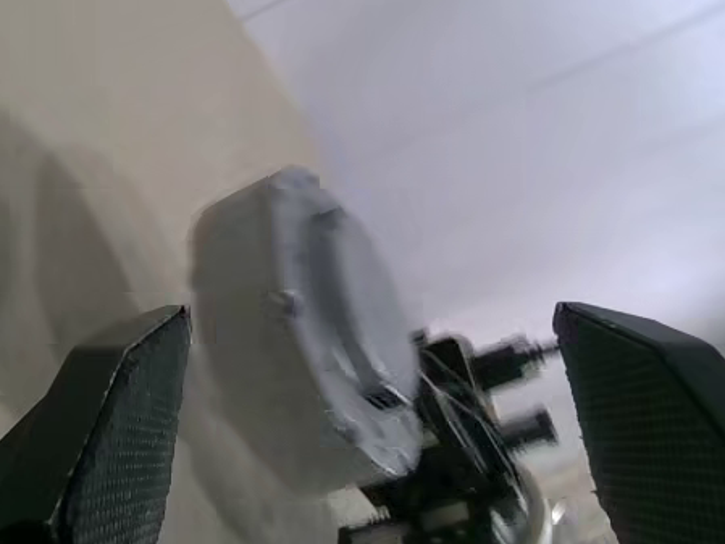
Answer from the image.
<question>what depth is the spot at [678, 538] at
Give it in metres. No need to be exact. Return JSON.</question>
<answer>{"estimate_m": 0.07}</answer>
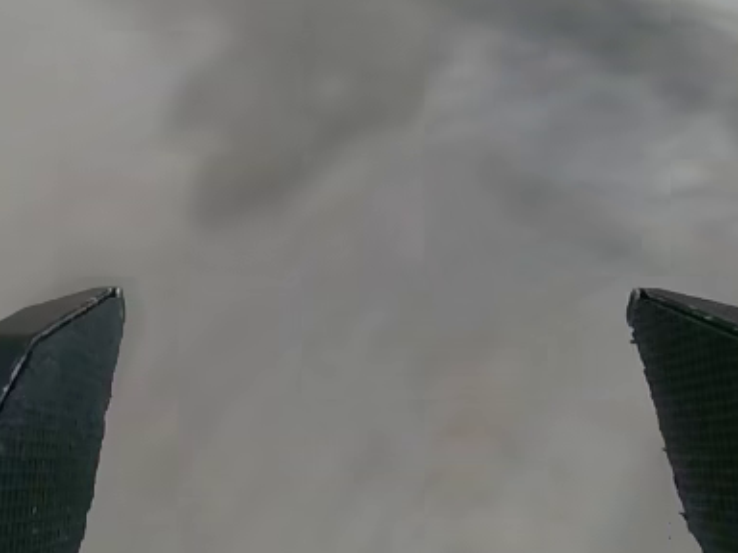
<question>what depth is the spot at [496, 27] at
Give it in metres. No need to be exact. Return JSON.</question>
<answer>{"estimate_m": 0.32}</answer>
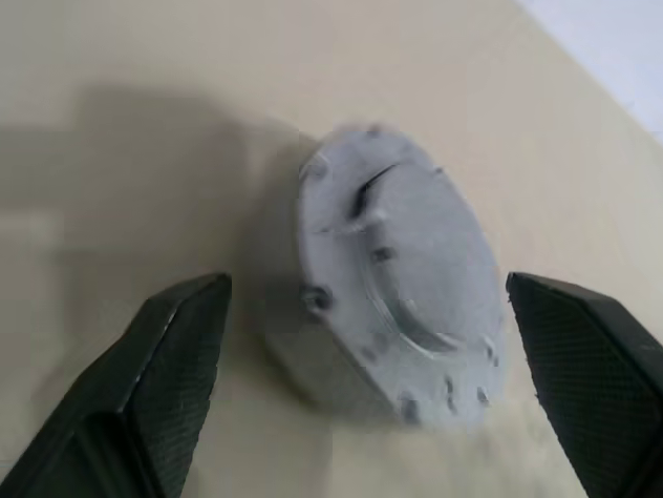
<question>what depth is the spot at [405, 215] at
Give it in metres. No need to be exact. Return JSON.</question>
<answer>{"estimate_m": 0.11}</answer>
